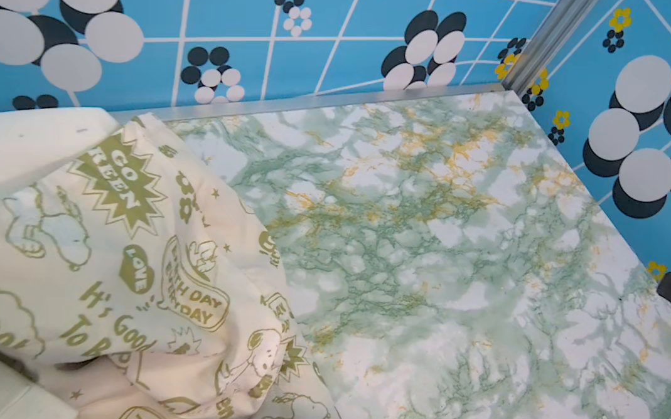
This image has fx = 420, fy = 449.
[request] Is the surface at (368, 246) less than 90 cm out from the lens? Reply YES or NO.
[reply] YES.
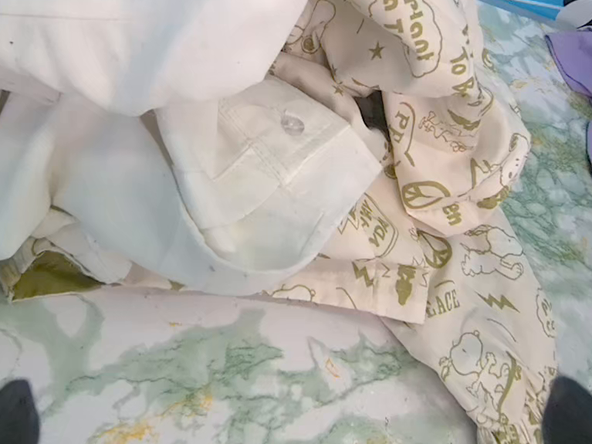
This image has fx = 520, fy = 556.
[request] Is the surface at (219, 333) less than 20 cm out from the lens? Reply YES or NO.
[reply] NO.
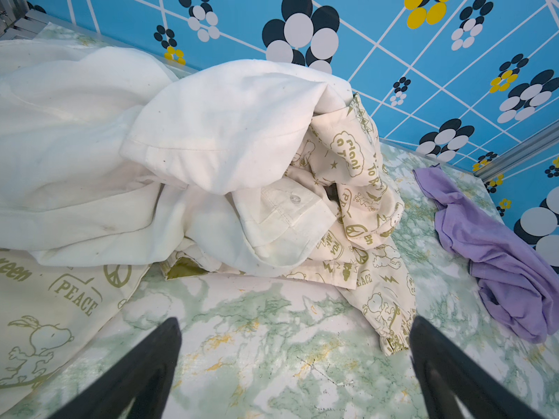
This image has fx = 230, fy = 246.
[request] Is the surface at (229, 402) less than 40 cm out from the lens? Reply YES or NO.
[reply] YES.
